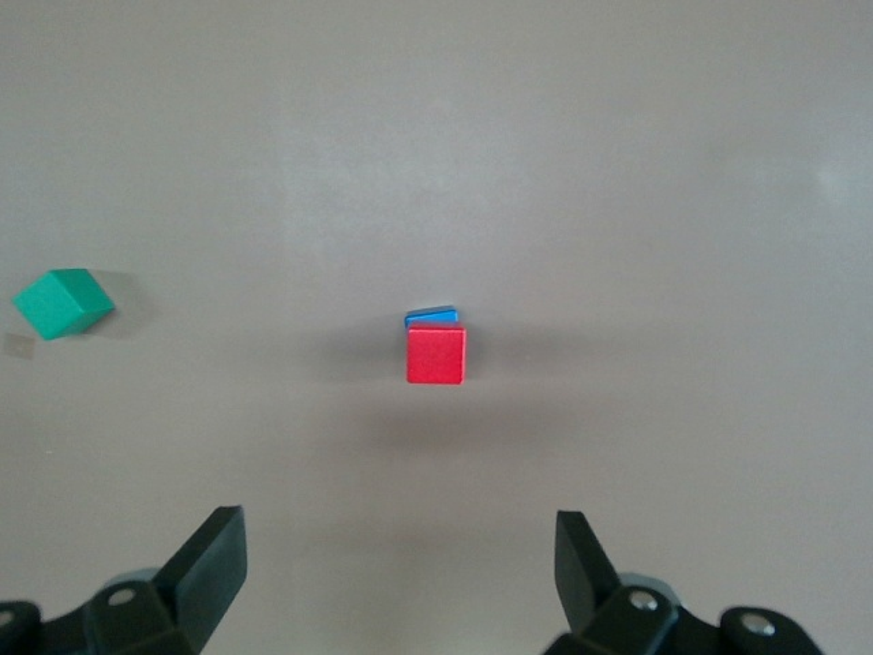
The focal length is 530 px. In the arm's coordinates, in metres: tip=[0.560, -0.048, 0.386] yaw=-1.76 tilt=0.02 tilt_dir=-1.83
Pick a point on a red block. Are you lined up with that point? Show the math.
Red block: pixel (434, 344)
Where the gripper would land: (417, 360)
Gap right in the picture ~ 0.015 m
Gap up in the picture ~ 0.014 m
Picture right, in the arm's axes = (cos(yaw), sin(yaw)) = (cos(-1.76), sin(-1.76)) = (-0.188, -0.982)
Picture up, in the arm's axes = (-sin(yaw), cos(yaw)) = (0.982, -0.188)
Move = gap right * picture right + gap up * picture up = 0.015 * (-0.188, -0.982) + 0.014 * (0.982, -0.188) = (0.011, -0.017) m
Target = tip + move = (0.560, -0.048) + (0.011, -0.017) = (0.571, -0.065) m
Length of the move = sqrt(0.011**2 + (-0.017)**2) = 0.02025 m
Lined up (within 0.02 m)? 0.02025 >= 0.02, so no
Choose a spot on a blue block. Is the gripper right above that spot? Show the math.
Blue block: pixel (434, 314)
Where the gripper would land: (417, 360)
Gap right in the picture ~ 0.017 m
Gap up in the picture ~ 0.035 m
Picture right, in the arm's axes = (cos(yaw), sin(yaw)) = (cos(-1.76), sin(-1.76)) = (-0.188, -0.982)
Picture up, in the arm's axes = (-sin(yaw), cos(yaw)) = (0.982, -0.188)
Move = gap right * picture right + gap up * picture up = 0.017 * (-0.188, -0.982) + 0.035 * (0.982, -0.188) = (0.031, -0.023) m
Target = tip + move = (0.560, -0.048) + (0.031, -0.023) = (0.591, -0.071) m
Length of the move = sqrt(0.031**2 + (-0.023)**2) = 0.039 m
Lined up (within 0.02 m)? 0.039 >= 0.02, so no
